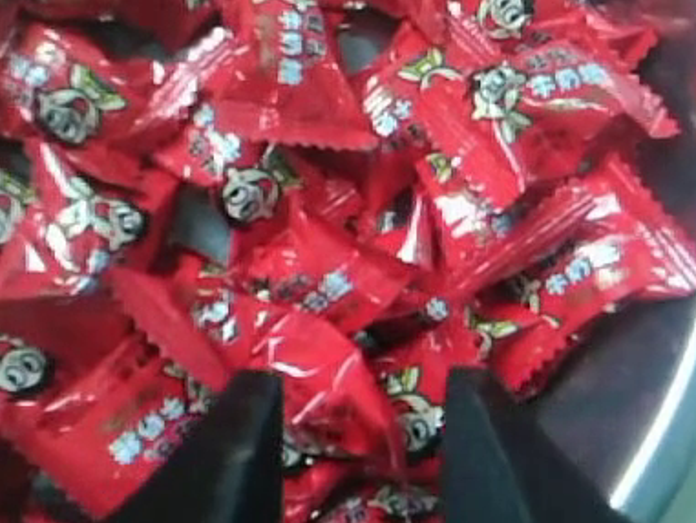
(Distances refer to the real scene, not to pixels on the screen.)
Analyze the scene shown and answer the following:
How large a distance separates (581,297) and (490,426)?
0.209 feet

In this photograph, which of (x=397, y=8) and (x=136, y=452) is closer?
(x=136, y=452)

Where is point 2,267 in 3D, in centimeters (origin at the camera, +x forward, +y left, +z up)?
(15.6, 5.9, -0.1)

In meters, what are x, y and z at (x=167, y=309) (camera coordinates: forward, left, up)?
(0.147, 0.029, -0.008)

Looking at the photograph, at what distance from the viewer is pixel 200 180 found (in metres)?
0.16

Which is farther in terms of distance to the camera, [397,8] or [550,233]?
[397,8]

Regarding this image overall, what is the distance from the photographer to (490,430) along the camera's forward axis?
0.10 meters

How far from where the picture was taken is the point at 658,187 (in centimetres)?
16.2

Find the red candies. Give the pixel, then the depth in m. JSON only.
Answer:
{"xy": [247, 66], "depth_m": 0.152}

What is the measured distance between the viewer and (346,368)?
143 mm

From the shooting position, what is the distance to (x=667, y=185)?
161mm

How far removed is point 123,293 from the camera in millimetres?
151

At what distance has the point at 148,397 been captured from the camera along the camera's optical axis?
0.16m

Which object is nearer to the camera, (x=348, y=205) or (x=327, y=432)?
(x=327, y=432)

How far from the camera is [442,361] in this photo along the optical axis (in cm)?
15.8

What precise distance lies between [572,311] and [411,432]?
0.04m

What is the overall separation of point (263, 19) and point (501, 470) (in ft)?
0.31

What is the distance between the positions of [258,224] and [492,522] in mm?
87
